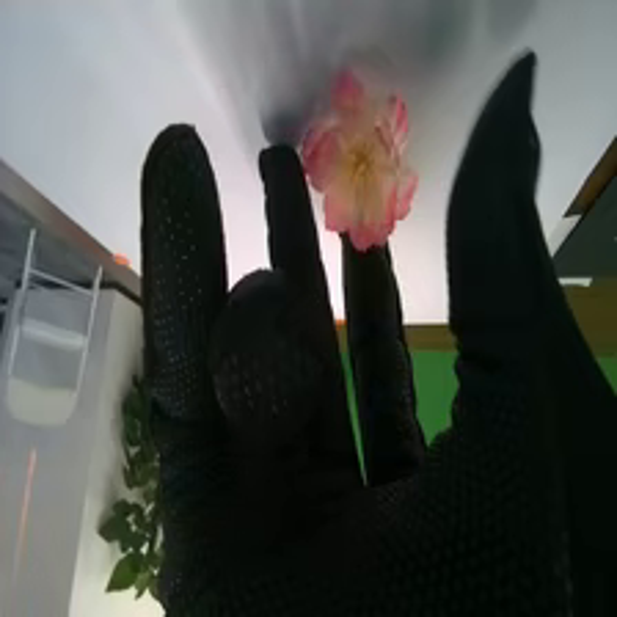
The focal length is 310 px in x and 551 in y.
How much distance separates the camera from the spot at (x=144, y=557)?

Roughly 2.64 m

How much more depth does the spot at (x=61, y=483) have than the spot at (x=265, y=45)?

Roughly 2.25 m

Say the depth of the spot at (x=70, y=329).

Roughly 2.39 m

